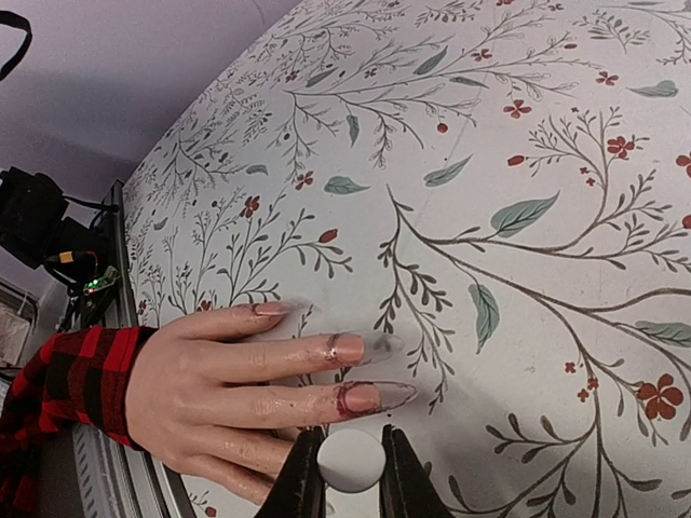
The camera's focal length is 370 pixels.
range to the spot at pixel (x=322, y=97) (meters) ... 0.271
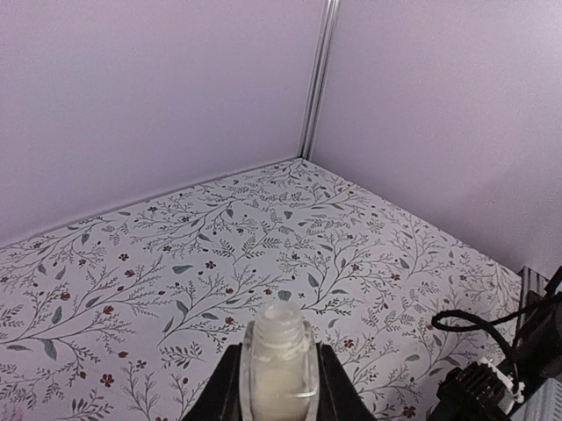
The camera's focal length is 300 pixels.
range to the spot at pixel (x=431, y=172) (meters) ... 0.692
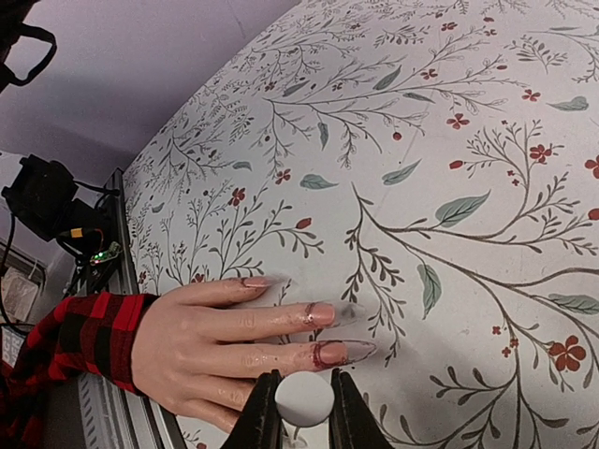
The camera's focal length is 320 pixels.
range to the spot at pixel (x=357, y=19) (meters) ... 0.338
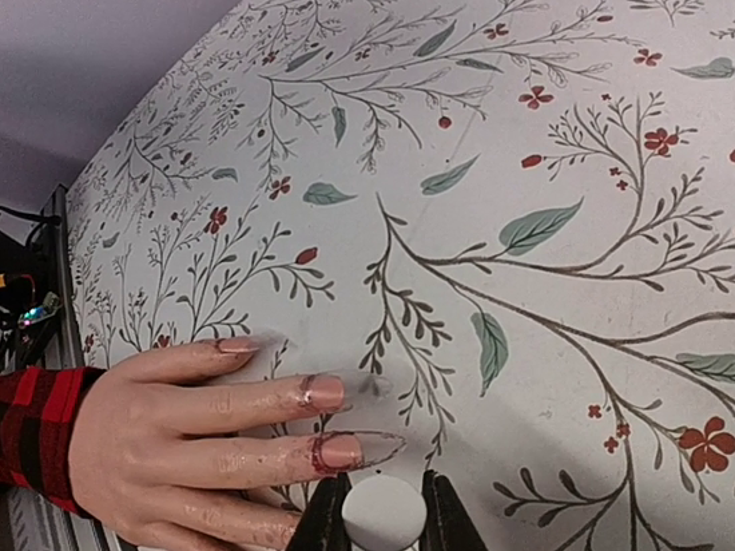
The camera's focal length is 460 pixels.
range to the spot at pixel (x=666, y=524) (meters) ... 0.086
